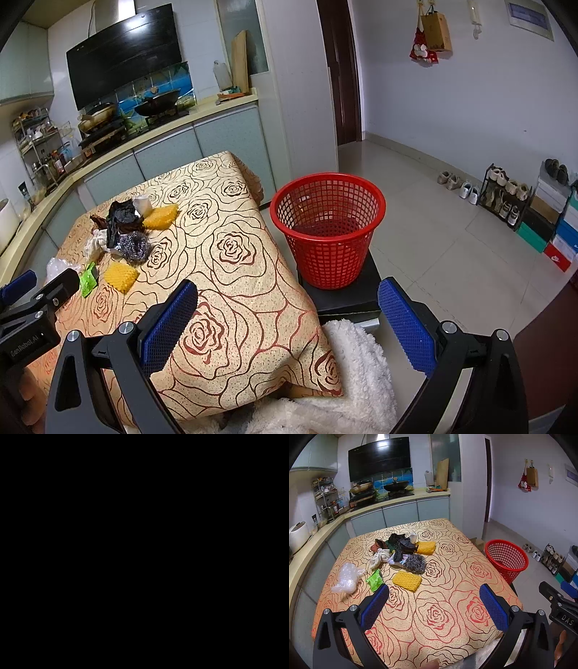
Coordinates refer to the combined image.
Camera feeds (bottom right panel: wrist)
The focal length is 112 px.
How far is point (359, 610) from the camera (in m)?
0.062
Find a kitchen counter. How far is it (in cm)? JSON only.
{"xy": [397, 500], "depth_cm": 98.1}
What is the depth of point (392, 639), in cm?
17.4
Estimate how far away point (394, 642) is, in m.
0.169
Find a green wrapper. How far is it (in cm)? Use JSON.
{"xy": [375, 582], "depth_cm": 28.4}
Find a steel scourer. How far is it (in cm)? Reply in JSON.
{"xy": [415, 564], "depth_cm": 31.9}
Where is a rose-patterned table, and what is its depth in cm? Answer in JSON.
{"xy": [433, 614], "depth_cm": 22.5}
